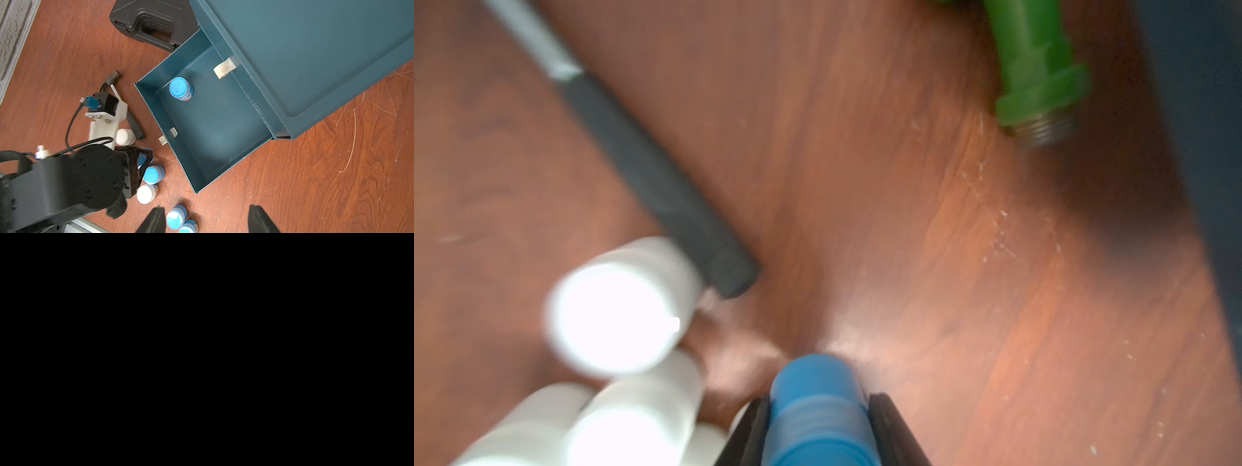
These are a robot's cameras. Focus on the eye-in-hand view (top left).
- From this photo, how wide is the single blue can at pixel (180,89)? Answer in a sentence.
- The width of the single blue can at pixel (180,89) is 0.044 m.
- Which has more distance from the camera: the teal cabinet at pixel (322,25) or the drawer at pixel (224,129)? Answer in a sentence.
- Out of the drawer at pixel (224,129) and the teal cabinet at pixel (322,25), the one further from the camera is the drawer.
